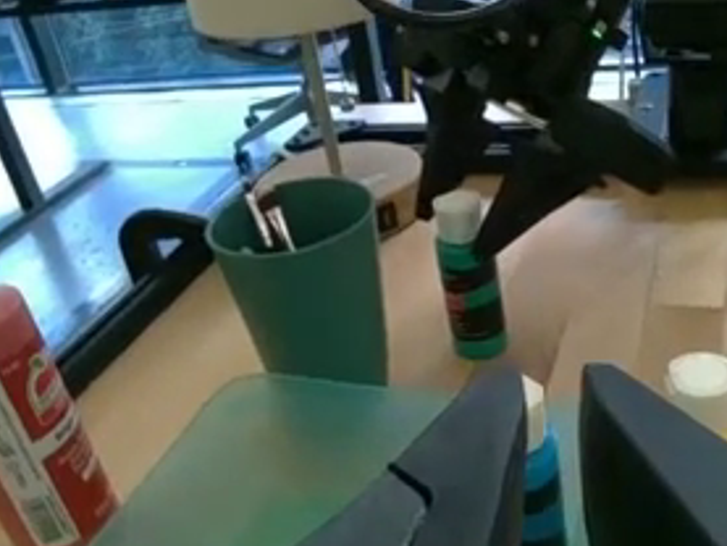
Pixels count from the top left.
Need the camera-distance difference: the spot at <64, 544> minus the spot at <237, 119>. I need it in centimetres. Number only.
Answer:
-319
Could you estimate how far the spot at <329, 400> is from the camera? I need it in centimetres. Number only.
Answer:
41
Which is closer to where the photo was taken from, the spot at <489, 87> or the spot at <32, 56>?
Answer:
spot at <489, 87>
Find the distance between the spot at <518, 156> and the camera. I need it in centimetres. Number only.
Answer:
43
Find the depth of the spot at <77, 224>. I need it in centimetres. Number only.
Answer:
298
